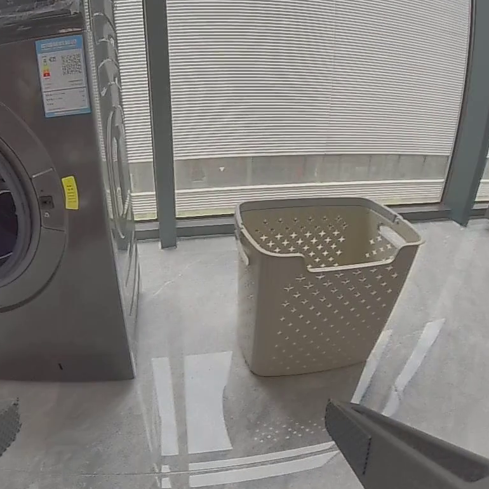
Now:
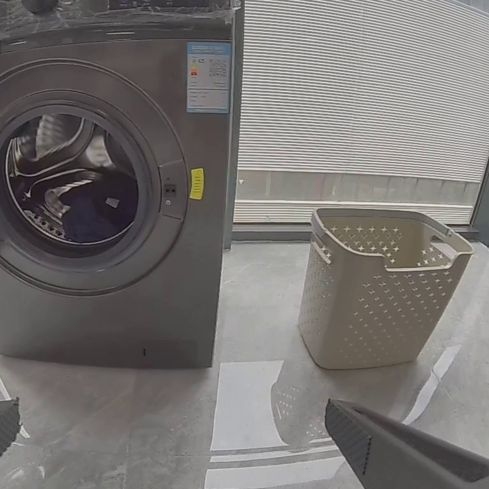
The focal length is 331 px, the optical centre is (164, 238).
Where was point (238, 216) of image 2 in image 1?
[185, 211]
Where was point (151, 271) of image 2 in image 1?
[46, 286]
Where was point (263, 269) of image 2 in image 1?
[208, 266]
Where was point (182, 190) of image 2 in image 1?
[58, 201]
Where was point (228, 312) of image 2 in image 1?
[164, 316]
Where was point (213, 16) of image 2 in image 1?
[56, 8]
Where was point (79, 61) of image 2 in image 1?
out of view
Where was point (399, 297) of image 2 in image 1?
[332, 298]
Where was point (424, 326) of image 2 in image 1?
[371, 326]
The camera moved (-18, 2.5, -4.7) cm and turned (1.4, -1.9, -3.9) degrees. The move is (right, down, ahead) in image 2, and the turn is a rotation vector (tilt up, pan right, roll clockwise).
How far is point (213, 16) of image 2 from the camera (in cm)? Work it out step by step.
In image 1: (56, 8)
Lens distortion: too large to triangulate
Depth by eye: about 42.8 cm
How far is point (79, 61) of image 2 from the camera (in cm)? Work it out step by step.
In image 1: out of view, so can't triangulate
Depth by eye: about 47.1 cm
